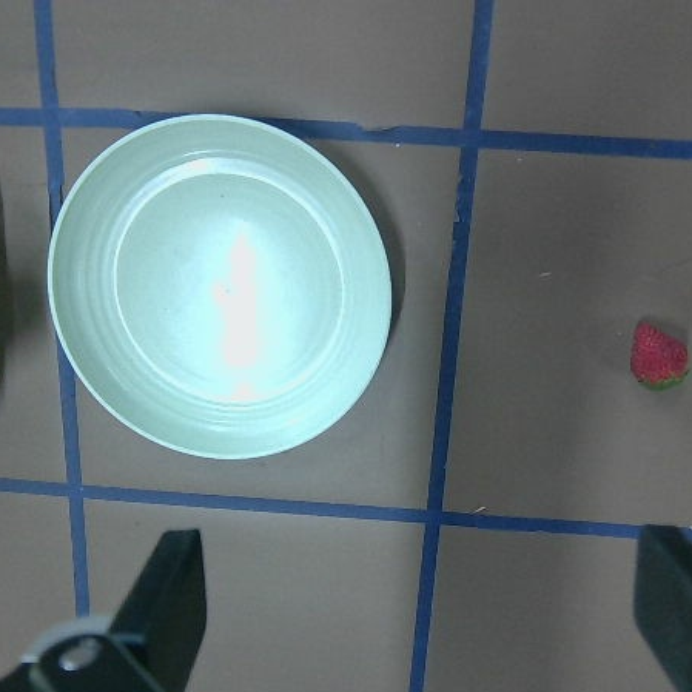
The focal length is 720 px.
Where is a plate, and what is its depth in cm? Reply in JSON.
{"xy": [219, 273], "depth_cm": 42.4}
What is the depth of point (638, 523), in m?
0.465
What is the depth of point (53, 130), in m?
0.410
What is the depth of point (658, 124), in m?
0.394
